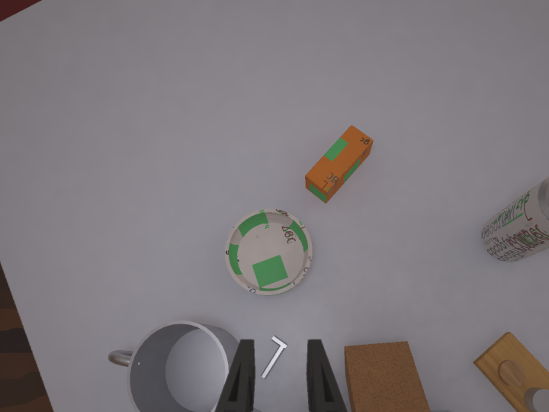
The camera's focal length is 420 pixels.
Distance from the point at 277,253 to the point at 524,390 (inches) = 11
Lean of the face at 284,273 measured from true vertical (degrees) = 90
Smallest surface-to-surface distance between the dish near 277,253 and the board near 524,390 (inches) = 8
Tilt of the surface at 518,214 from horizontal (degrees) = 90
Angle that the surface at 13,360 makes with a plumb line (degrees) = 0
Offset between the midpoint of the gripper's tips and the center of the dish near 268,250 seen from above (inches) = 4
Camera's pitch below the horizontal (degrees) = 71
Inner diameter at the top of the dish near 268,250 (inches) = 3
